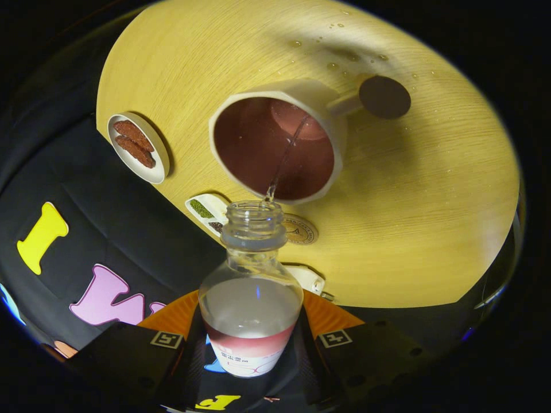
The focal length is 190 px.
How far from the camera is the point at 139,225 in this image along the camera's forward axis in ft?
1.65

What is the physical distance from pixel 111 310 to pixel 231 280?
677 mm

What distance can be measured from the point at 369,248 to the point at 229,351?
30.5cm

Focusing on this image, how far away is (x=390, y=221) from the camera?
0.24 meters

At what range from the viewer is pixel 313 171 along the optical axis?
139 mm

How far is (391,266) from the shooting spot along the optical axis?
0.32 m

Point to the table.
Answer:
(426,201)

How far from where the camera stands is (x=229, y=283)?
3.26 inches

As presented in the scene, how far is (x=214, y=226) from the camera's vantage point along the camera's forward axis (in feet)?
1.54

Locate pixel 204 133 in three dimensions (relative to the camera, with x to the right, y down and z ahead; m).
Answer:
(-0.100, -0.123, 0.242)

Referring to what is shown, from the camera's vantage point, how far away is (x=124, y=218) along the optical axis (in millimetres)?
473

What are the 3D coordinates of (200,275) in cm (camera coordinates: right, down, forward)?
(-26.1, 28.3, 58.8)

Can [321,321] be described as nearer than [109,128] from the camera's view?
Yes

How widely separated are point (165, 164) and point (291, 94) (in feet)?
1.04

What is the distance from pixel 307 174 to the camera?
0.466 ft

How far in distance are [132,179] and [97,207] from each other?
0.18m

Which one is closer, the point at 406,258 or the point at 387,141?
the point at 387,141

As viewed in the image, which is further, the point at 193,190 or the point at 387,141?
the point at 193,190
